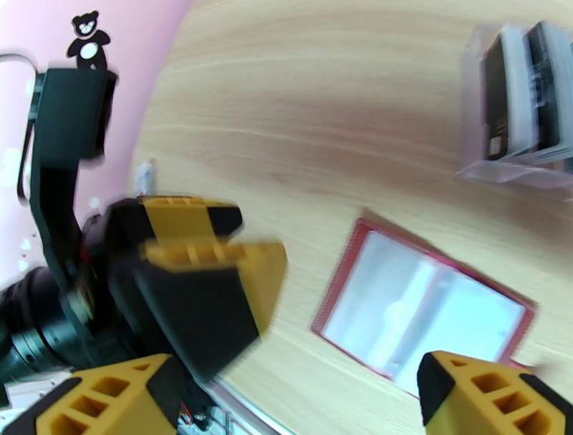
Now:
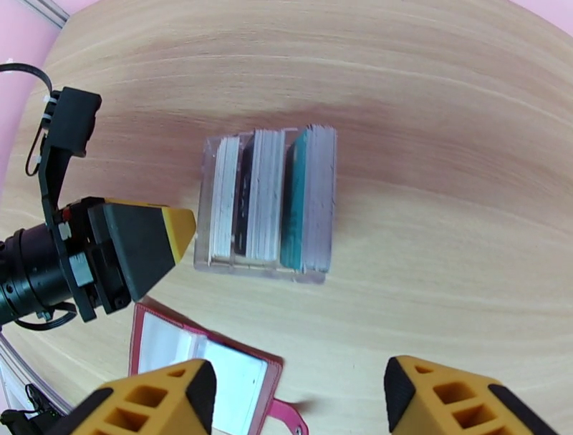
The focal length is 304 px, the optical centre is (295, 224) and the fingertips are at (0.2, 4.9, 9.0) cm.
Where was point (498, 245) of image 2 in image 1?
out of view
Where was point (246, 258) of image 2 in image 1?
[547, 155]
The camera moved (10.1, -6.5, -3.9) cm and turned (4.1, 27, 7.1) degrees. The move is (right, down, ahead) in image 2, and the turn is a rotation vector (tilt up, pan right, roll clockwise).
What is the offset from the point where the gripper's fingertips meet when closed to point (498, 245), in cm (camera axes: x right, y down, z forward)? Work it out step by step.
Same point in image 1: out of view, so can't triangulate
Estimated depth ≈ 22.4 cm
Right of the camera ≈ 18.2 cm
Down from the camera ≈ 1.8 cm
From the fingertips = (right, down, depth) − fingertips = (18.2, 1.8, 22.4) − (0.2, 4.9, 9.0) = (18.0, -3.1, 13.4) cm
Between the fingers? no
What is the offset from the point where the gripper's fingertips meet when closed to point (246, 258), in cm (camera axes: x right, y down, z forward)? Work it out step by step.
Same point in image 1: (547, 155)
Lens distortion: too large to triangulate
Estimated depth ≈ 20.6 cm
Right of the camera = (x − centre x) × depth / focal length = (246 − 295) × 20.6 / 304 = -3.3 cm
Down from the camera = (y − centre y) × depth / focal length = (258 − 224) × 20.6 / 304 = 2.3 cm
From the fingertips = (right, down, depth) − fingertips = (-3.3, 2.3, 20.6) − (0.2, 4.9, 9.0) = (-3.5, -2.6, 11.6) cm
Between the fingers? no
